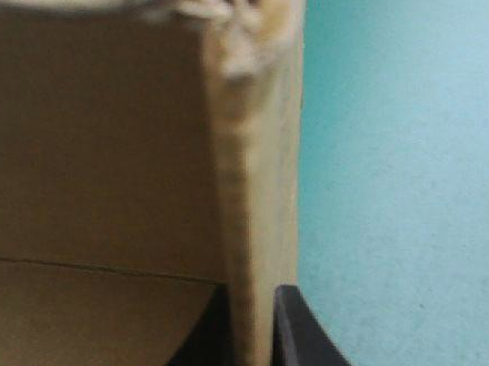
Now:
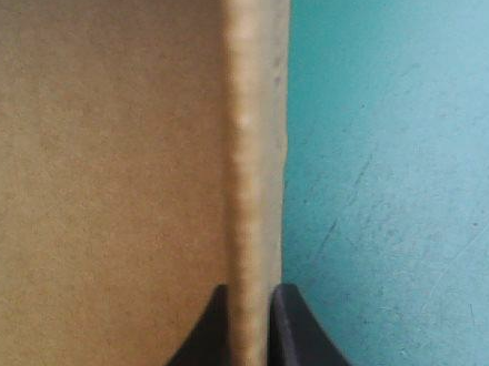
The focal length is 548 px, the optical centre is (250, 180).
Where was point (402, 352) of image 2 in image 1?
out of view
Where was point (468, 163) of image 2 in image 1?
[410, 232]
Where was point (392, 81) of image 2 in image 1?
[319, 138]
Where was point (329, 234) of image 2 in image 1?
hidden
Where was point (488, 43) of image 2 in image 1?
[425, 103]
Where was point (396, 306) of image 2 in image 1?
out of view
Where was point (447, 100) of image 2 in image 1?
[382, 160]
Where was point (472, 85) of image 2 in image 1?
[410, 146]
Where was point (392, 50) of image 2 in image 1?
[319, 107]
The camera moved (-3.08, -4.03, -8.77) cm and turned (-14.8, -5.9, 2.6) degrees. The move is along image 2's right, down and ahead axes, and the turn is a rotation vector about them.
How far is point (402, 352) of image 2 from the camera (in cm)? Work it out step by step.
Match in image 1: out of view, so can't triangulate
Depth ≈ 33.9 cm
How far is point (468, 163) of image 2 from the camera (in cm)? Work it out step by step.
Match in image 1: (410, 232)
Lens distortion: small
Without the rotation = (410, 232) rotated by (14.8, 5.9, -2.6) degrees = (475, 80)
Disparity in y = 80 - 163 = -83 px
Pixels from centre = 80 - 180 = -100 px
Depth = (focal length * move down - pixels from centre * move ahead) / disparity = (548 * (-4.03) - (-100) * (-8.77)) / (-83) = (-2208.44 - 877) / (-83) = -3085.44 / (-83) = 37.2 cm
